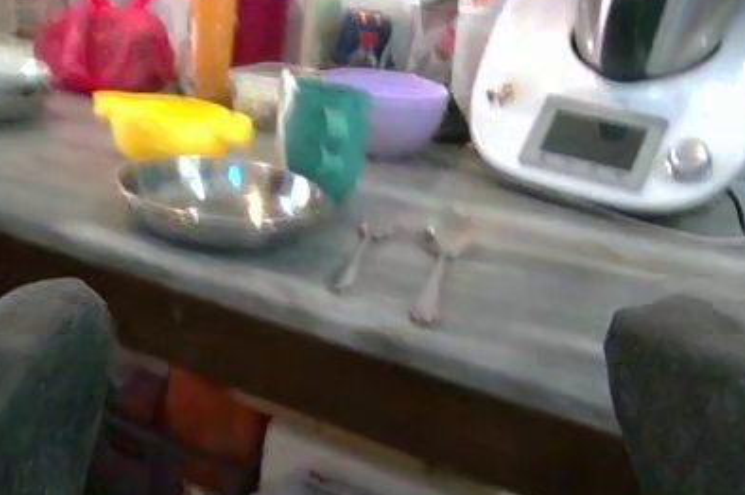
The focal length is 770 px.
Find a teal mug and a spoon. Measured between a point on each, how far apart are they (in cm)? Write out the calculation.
Teal mug: pixel (324, 116), depth ≈ 60.5 cm
Spoon: pixel (447, 238), depth ≈ 58.3 cm
Gap across the image ≈ 13.5 cm
Depth gap = 60.5 - 58.3 = 2.2 cm
Distance = √(gap across the image² + depth gap²) = √(13.5² + 2.2²) = 13.7 cm
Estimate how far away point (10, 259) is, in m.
0.571
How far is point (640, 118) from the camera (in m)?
0.754
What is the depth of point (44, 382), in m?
0.077
